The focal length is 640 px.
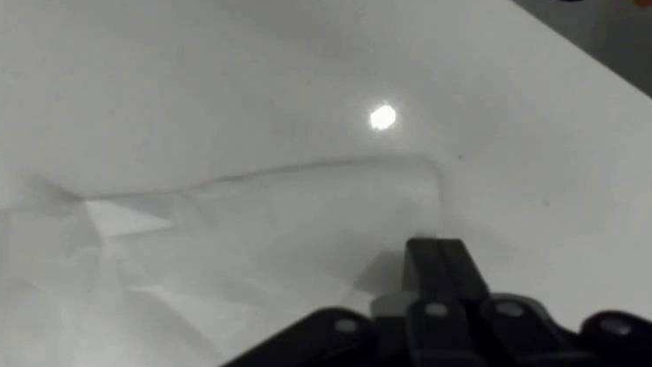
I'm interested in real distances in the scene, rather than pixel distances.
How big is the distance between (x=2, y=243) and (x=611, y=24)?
1475 millimetres

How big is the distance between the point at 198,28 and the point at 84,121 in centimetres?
3.9

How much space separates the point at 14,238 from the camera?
148mm

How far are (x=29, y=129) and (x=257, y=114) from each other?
5.7 centimetres

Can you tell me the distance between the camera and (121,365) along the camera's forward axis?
0.498 feet

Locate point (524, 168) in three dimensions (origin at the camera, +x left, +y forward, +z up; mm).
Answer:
(-62, 203, 5)

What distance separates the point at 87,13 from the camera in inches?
6.45

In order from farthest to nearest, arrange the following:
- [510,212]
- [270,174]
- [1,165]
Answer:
1. [510,212]
2. [270,174]
3. [1,165]

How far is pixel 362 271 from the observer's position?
0.177 meters

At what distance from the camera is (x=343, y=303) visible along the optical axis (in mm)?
175

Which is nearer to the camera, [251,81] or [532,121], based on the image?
[251,81]

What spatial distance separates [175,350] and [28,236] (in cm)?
4.4

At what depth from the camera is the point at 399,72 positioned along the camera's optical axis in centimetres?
19.4

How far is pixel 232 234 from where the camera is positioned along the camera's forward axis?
0.542 feet

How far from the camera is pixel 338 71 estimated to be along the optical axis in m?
0.187

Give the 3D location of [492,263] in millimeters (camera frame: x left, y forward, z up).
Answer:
(-50, 193, -24)

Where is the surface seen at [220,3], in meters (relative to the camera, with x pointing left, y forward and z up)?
(0.029, 0.177, 0.049)

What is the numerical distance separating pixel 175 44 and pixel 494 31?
0.334 ft

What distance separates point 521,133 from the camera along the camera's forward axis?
0.675ft

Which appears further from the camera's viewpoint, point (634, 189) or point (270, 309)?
point (634, 189)

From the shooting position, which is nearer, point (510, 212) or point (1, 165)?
point (1, 165)

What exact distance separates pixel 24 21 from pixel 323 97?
0.257 ft

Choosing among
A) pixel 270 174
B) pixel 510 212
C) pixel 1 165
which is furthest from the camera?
pixel 510 212
